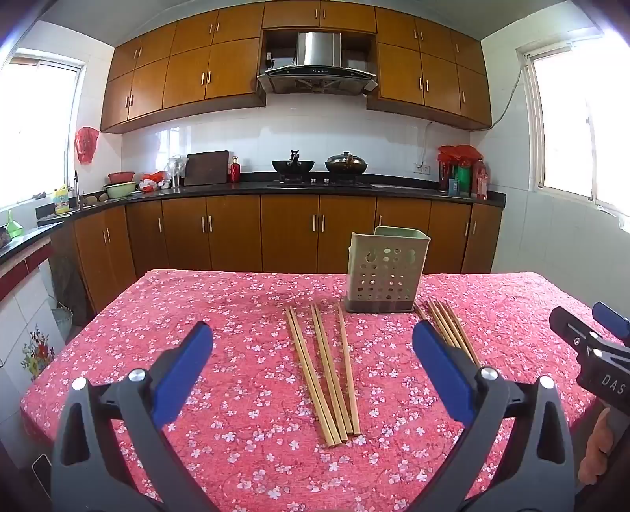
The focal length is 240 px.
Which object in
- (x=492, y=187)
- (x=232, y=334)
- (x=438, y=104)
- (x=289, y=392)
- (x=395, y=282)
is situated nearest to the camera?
(x=289, y=392)

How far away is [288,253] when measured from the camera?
5.321 feet

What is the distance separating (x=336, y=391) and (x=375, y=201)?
142.5 cm

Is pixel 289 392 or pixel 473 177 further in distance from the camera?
pixel 473 177

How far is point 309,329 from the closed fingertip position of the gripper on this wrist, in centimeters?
24.8

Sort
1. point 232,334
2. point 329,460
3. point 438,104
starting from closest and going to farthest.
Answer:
point 329,460 < point 232,334 < point 438,104

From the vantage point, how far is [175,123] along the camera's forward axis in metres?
1.77

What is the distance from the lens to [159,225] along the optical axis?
1.52 m

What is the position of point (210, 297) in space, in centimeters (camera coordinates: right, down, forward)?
(-19.8, 7.7, 43.0)

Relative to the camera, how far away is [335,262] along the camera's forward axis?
1656 millimetres

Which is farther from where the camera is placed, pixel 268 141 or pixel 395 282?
pixel 268 141

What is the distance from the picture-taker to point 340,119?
1837 mm

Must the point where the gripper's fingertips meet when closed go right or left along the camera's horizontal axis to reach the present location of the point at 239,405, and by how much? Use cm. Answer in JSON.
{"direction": "left", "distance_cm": 8.0}

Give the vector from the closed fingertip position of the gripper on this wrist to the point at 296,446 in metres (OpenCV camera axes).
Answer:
(-0.016, 0.145, 0.046)

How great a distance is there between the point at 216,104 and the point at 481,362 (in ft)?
7.16

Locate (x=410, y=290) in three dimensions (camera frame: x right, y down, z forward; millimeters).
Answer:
(172, 60, 402)

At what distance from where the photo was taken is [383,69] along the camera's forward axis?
1365 millimetres

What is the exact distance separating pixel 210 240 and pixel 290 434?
61.72 inches

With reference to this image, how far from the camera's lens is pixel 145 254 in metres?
1.59

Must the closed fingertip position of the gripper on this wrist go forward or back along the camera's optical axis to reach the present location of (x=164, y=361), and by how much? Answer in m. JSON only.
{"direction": "back", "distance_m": 0.057}

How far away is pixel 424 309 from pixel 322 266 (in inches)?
49.43

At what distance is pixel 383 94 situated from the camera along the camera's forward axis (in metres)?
1.44

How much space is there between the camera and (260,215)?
152.5 cm

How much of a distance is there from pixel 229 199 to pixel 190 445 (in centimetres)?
149.5

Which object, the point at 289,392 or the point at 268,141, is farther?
the point at 268,141

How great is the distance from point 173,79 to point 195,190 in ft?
3.37

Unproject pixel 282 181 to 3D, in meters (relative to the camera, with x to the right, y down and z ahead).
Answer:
(-0.228, -0.566, 1.741)
